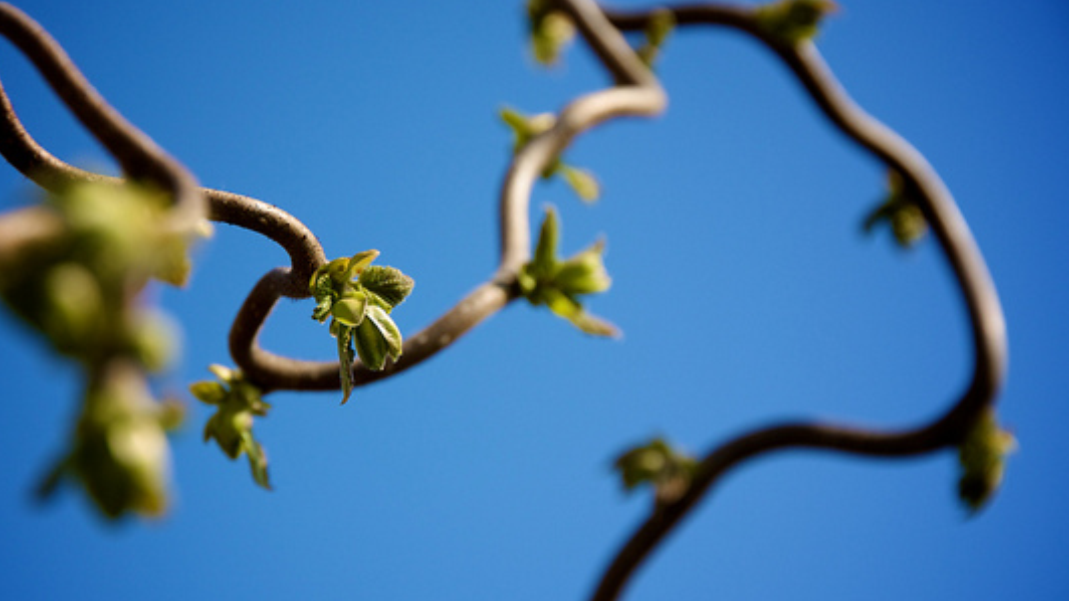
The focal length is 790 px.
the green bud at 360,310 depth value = 11.8 centimetres
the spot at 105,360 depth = 6.2 centimetres
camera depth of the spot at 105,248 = 6.4 centimetres
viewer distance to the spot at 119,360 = 6.2 centimetres
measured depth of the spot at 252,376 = 13.2 centimetres
